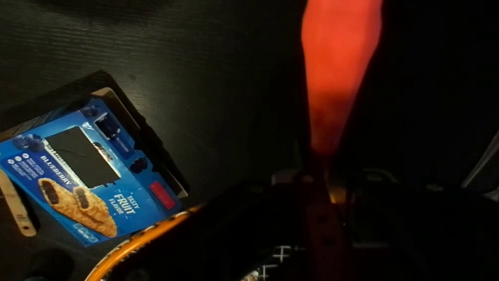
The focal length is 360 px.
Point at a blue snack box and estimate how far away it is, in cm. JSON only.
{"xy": [66, 154], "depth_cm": 44.0}
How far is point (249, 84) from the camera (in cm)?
44.0
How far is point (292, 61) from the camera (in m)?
0.42
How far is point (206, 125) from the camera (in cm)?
47.4
